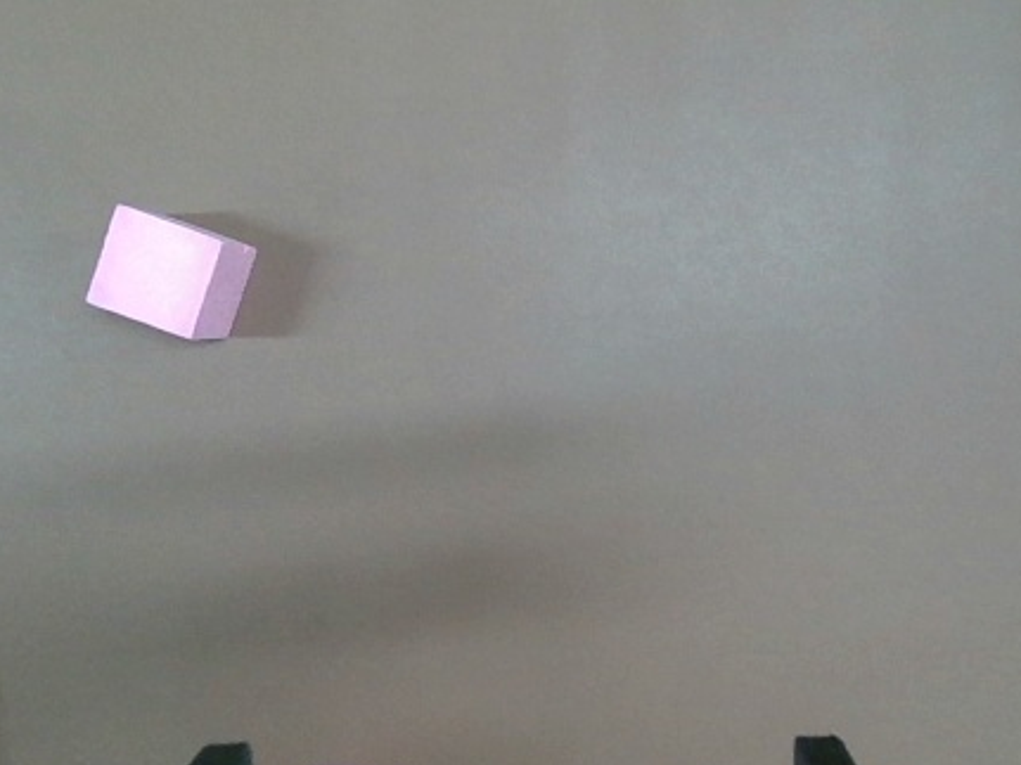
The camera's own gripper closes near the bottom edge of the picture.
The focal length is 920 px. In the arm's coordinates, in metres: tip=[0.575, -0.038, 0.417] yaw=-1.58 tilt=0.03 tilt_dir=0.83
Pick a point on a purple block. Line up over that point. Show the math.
Purple block: pixel (169, 273)
Where the gripper would land: (578, 447)
Gap right in the image ≈ -0.226 m
Gap up in the image ≈ 0.109 m
Image right, in the arm's axes = (cos(yaw), sin(yaw)) = (cos(-1.58), sin(-1.58)) = (-0.009, -1.000)
Image up, in the arm's axes = (-sin(yaw), cos(yaw)) = (1.000, -0.009)
Move = gap right × image right + gap up × image up = -0.226 × (-0.009, -1.000) + 0.109 × (1.000, -0.009) = (0.111, 0.225) m
New position = tip + move = (0.575, -0.038) + (0.111, 0.225) = (0.686, 0.187) m
Length of the move = √(0.111² + 0.225²) = 0.251 m
Already lined up (within 0.02 m)? 0.251 ≥ 0.02, so no
